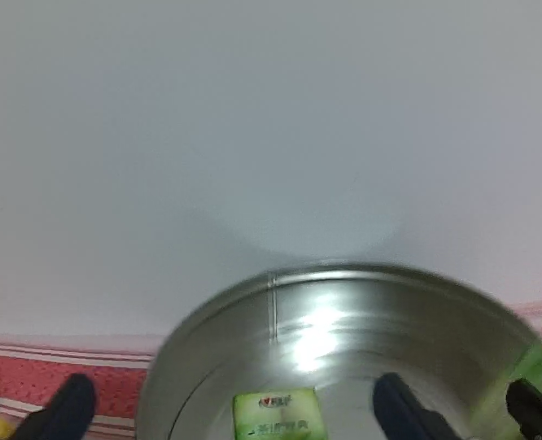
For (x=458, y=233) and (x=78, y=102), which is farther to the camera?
(x=458, y=233)

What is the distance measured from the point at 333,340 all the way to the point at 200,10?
252mm

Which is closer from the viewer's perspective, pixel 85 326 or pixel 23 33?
pixel 23 33

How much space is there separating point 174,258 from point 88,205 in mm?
75

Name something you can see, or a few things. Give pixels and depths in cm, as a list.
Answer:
- round metal basin (155, 400): 15.9 cm

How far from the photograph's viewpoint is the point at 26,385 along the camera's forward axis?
0.623ft

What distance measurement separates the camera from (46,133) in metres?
0.188

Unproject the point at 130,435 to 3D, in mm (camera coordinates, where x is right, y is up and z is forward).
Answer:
(-89, -135, 167)

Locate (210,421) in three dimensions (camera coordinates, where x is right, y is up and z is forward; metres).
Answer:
(-0.038, -0.133, 0.191)

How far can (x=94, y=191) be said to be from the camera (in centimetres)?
20.9

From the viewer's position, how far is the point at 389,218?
0.249 metres

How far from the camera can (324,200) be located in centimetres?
23.7

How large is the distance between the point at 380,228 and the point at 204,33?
0.185 m

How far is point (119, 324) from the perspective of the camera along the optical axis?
0.819 ft

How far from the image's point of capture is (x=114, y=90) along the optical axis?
187mm

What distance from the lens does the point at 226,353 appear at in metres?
0.222

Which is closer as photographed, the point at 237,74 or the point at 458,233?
the point at 237,74

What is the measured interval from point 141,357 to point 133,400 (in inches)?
1.76
